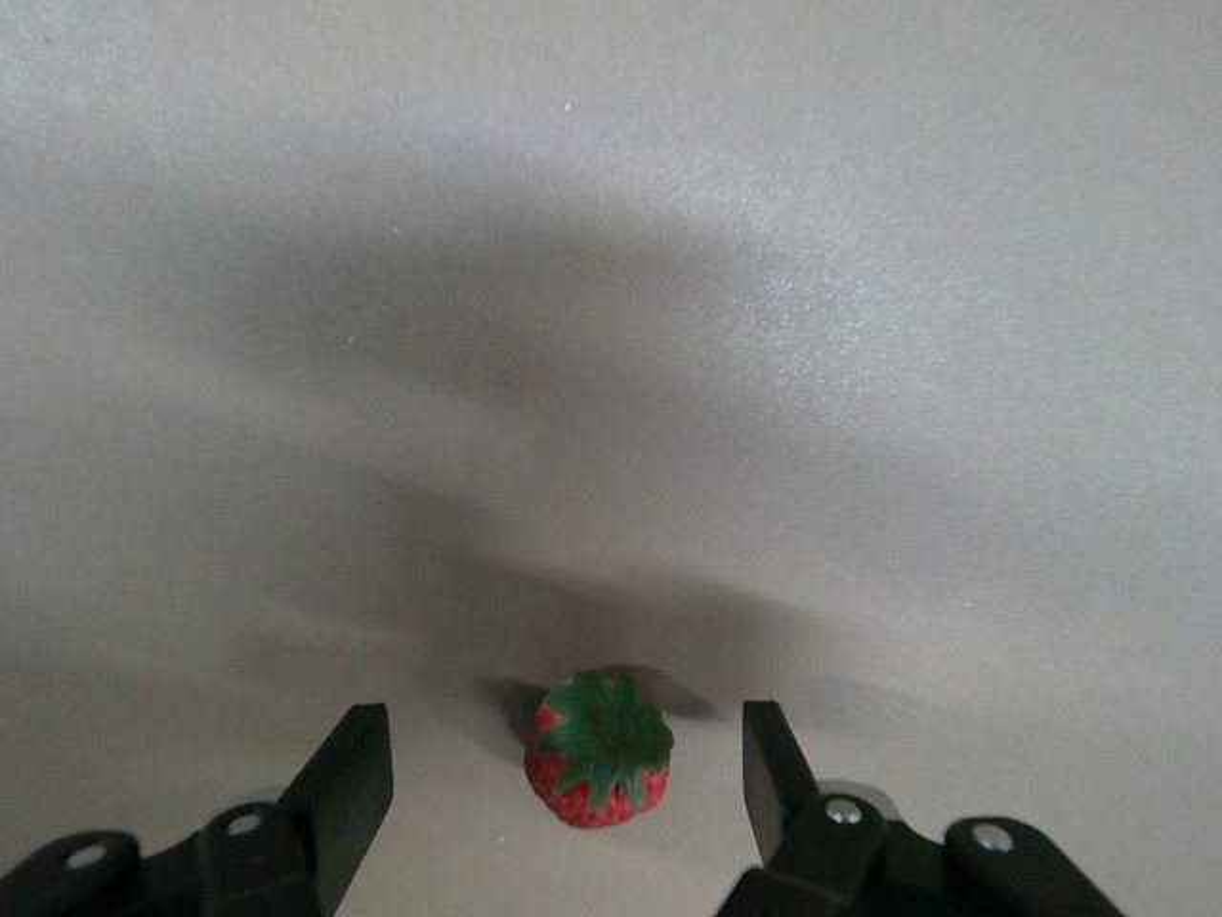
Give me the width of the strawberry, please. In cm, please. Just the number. 3.1
